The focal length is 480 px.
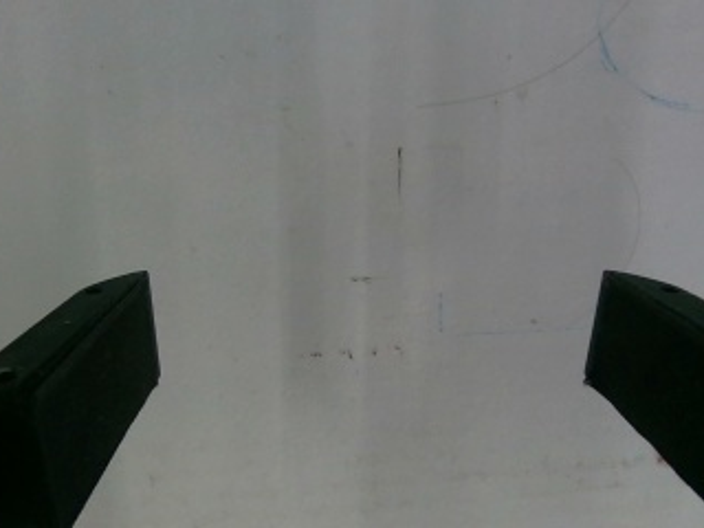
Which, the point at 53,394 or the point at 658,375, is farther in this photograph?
the point at 658,375

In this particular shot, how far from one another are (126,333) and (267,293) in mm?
92

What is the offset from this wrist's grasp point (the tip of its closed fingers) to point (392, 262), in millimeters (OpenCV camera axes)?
(11, -7, 56)

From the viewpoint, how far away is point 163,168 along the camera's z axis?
0.530ft

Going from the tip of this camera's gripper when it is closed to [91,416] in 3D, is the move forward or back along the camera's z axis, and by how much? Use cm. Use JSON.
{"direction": "back", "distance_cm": 4.5}

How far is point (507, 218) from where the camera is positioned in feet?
0.55

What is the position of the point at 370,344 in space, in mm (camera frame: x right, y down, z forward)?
(7, 29, 174)

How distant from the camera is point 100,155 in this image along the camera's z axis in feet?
0.53

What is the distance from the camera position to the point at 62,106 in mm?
157

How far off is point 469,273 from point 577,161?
5.1 cm

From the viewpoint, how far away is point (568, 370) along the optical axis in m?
0.18

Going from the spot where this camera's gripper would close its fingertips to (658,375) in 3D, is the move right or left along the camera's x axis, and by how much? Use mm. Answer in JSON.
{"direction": "right", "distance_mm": 47}

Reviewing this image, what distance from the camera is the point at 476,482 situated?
18.5 cm

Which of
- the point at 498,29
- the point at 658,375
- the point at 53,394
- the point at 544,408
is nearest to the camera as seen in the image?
the point at 53,394

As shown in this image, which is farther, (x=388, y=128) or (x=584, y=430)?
(x=584, y=430)

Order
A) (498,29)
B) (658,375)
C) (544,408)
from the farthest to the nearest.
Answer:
(544,408) > (498,29) > (658,375)

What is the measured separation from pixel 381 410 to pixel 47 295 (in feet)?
0.43

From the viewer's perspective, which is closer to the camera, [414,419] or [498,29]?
[498,29]

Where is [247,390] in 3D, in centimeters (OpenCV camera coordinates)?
(-3.9, 4.7, 17.7)

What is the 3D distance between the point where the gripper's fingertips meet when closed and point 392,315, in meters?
0.06

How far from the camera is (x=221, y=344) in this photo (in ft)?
0.57

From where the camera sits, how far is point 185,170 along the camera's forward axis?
0.16 metres

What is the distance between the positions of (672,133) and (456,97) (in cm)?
7.2

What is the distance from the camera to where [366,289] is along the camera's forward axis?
0.559 ft

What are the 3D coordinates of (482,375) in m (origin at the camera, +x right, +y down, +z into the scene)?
(0.047, 0.040, 0.177)

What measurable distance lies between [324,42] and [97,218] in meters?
0.10
